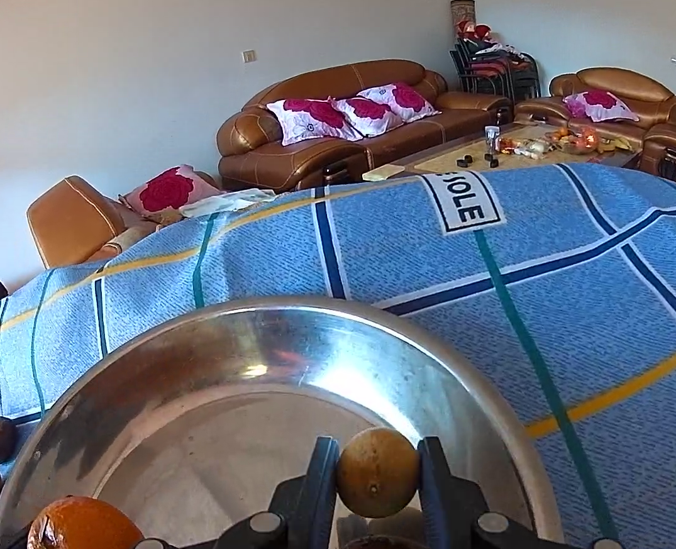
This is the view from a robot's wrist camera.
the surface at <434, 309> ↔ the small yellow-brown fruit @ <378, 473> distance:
0.100 m
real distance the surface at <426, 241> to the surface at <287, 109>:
2.288 m
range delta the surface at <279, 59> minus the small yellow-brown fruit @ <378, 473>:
2.440 m
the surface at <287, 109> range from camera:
2.220 m
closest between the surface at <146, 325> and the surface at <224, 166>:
the surface at <146, 325>
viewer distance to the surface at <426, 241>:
0.198 m
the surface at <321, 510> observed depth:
0.079 m
